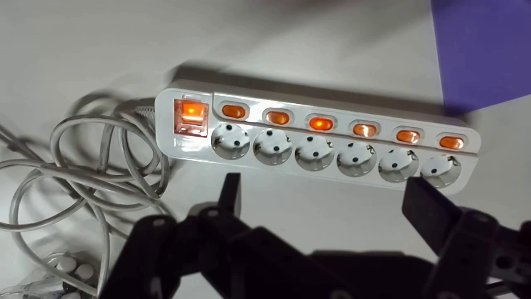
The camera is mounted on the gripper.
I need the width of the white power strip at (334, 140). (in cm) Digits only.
7.8
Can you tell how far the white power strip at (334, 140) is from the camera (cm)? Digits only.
29.7
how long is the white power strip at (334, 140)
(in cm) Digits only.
31.3
